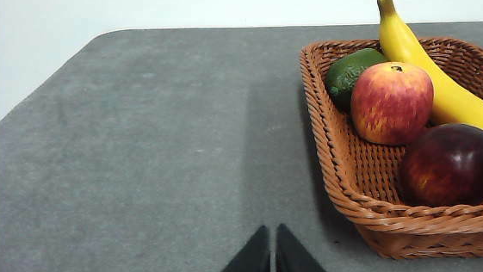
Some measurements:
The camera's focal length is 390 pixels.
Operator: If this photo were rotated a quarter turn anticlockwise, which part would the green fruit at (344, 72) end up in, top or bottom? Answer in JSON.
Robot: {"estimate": "top"}
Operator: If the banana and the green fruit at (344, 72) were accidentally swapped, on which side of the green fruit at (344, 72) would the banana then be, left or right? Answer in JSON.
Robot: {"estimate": "left"}
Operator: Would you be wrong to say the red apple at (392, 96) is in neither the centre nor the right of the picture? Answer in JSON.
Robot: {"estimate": "yes"}
